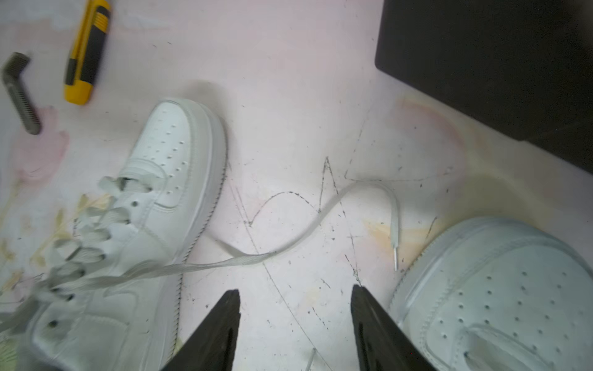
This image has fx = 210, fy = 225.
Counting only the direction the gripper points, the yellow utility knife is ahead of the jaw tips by 25.0 centimeters.
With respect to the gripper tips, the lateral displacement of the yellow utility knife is 26.8 centimeters left.
